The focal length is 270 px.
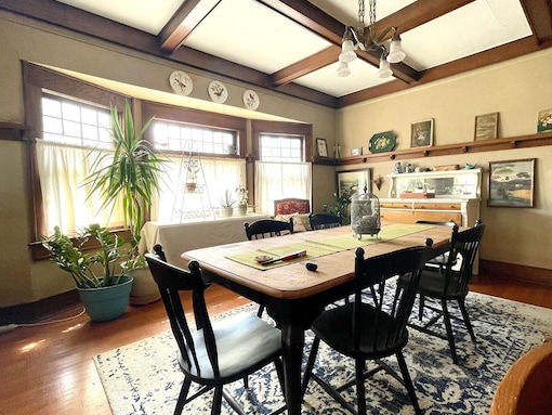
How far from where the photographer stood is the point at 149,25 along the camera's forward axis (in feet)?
9.45

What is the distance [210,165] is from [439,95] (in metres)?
3.43

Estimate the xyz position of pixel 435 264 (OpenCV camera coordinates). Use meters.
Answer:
(1.55, 0.55, 2.47)

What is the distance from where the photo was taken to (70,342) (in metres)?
2.23

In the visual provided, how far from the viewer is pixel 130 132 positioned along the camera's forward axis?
2765 millimetres

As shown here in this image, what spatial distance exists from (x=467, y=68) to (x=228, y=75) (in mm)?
3142

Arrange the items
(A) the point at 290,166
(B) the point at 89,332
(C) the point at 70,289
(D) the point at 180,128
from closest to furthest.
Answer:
(B) the point at 89,332 → (C) the point at 70,289 → (D) the point at 180,128 → (A) the point at 290,166

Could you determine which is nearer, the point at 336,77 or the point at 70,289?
the point at 70,289

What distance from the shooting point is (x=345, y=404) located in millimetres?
1310

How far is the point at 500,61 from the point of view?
10.1 ft

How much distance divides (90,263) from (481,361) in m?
3.17

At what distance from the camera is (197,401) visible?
5.11 ft

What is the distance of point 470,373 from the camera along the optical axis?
1562 millimetres

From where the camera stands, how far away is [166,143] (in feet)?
11.9

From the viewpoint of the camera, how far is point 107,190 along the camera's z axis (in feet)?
8.94

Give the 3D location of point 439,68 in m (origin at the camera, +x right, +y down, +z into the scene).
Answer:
(2.33, -1.95, 3.60)

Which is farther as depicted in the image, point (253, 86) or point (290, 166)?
point (290, 166)

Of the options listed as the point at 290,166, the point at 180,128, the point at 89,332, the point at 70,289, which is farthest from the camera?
the point at 290,166

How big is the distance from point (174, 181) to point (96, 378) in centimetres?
230

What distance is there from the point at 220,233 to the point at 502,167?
3.66 meters

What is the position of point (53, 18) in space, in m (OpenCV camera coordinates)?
(-1.91, -1.64, 2.55)

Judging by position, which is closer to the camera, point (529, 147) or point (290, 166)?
point (529, 147)

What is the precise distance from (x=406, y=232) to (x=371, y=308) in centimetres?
85
